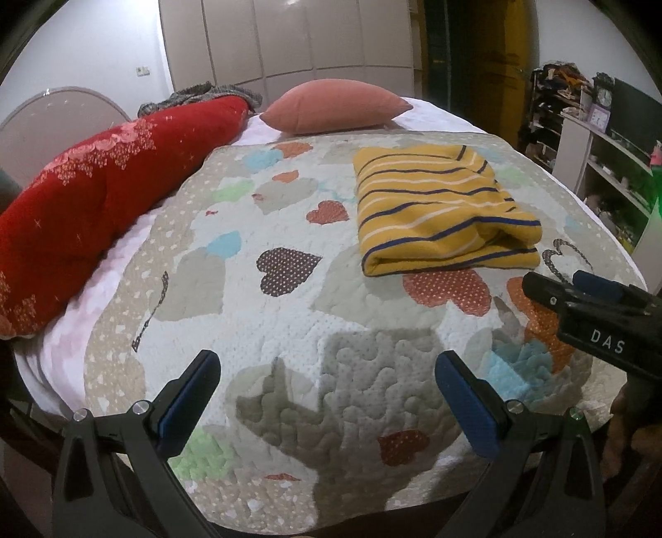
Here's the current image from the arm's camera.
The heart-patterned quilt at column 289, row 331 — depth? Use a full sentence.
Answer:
Relative to the camera, the heart-patterned quilt at column 289, row 331 sits at a depth of 207 millimetres.
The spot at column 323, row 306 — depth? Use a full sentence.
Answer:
Relative to the camera, the spot at column 323, row 306 sits at a depth of 224 millimetres.
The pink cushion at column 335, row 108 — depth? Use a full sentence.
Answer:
Relative to the camera, the pink cushion at column 335, row 108 sits at a depth of 565 millimetres.
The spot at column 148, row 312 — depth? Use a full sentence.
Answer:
Relative to the camera, the spot at column 148, row 312 sits at a depth of 234 millimetres.
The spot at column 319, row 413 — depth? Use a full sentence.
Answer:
Relative to the camera, the spot at column 319, row 413 sits at a depth of 167 millimetres.
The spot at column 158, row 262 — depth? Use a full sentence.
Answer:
Relative to the camera, the spot at column 158, row 262 sits at a depth of 303 millimetres.
